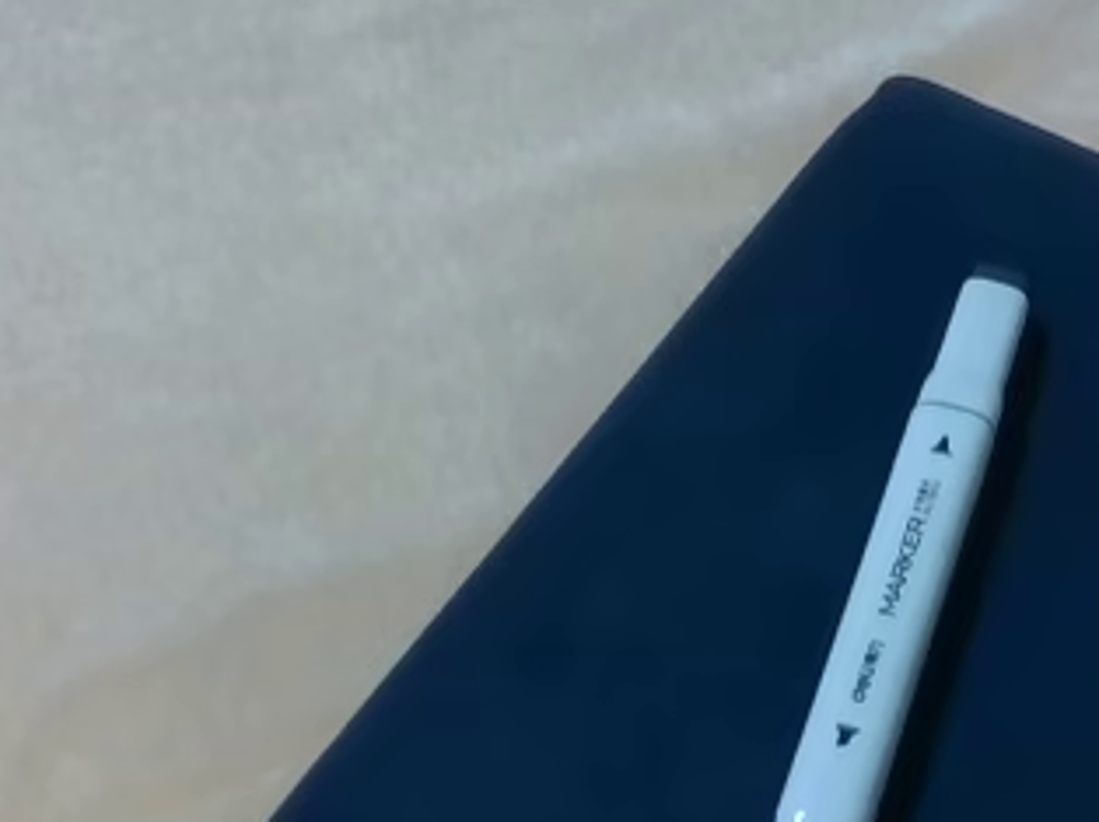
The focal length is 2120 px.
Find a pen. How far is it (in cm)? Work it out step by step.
Location: (887, 631)
Edges: (836, 629), (923, 657)
Size in the image = sqrt((923 - 836)^2 + (657 - 629)^2) = 91 px
Real size ≈ 1.6 cm
Depth = focal length * real size / size in the image = 2120 * 1.6 / 91 = 37.3 cm
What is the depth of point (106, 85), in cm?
45.8
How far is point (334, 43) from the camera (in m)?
0.464
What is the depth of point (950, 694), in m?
0.370
